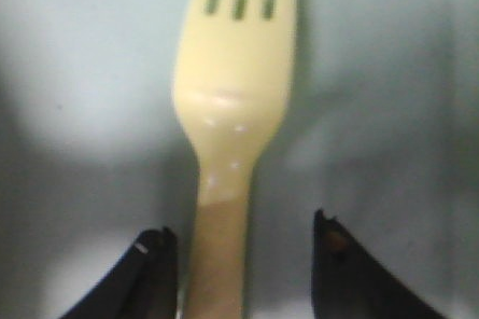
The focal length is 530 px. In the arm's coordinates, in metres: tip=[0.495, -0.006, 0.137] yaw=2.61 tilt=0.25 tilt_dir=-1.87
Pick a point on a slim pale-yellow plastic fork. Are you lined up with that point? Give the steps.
Slim pale-yellow plastic fork: pixel (234, 146)
Spot straight below the gripper: (247, 256)
Gap right in the picture ≈ -0.003 m
Gap up in the picture ≈ 0.026 m
Picture right, in the arm's axes = (cos(yaw), sin(yaw)) = (cos(2.61), sin(2.61)) = (-0.862, 0.507)
Picture up, in the arm's axes = (-sin(yaw), cos(yaw)) = (-0.507, -0.862)
Move = gap right × picture right + gap up × picture up = -0.003 × (-0.862, 0.507) + 0.026 × (-0.507, -0.862) = (-0.011, -0.024) m
New position = tip + move = (0.495, -0.006) + (-0.011, -0.024) = (0.484, -0.030) m
Length of the move = √((-0.011)² + (-0.024)²) = 0.026 m
Lined up (within 0.02 m)? 0.026 ≥ 0.02, so no
